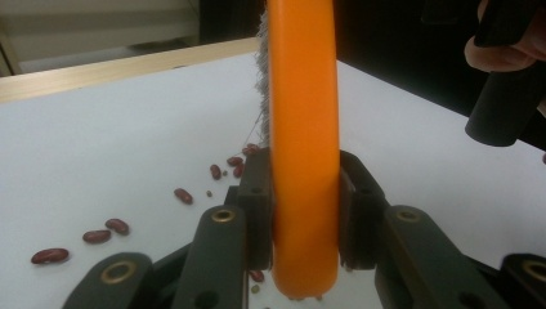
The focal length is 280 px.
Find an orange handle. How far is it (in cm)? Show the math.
Position in the image: (301, 41)
Opposite edges: (271, 149), (338, 148)
Size in pixels = √((338 − 271)² + (149 − 148)²) = 67 px
Actual size ≈ 2.1 cm
Depth = focal length × actual size / size in pixels = 280 × 2.1 / 67 = 8.8 cm
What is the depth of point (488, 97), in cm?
13.5
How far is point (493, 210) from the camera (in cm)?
27.0
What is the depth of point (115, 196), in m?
0.209
